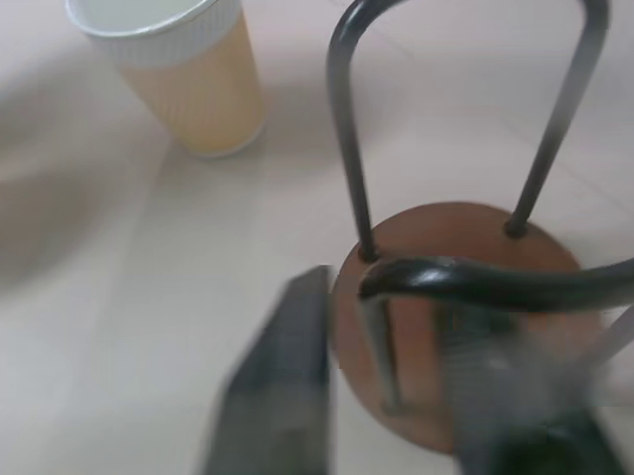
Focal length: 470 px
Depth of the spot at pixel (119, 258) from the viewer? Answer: approximately 24.0 centimetres
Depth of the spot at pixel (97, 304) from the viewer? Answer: approximately 22.8 centimetres
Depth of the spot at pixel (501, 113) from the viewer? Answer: approximately 24.9 centimetres
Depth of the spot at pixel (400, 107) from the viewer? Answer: approximately 26.5 centimetres
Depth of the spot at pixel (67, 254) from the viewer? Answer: approximately 24.6 centimetres
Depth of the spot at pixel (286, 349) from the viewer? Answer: approximately 6.8 centimetres
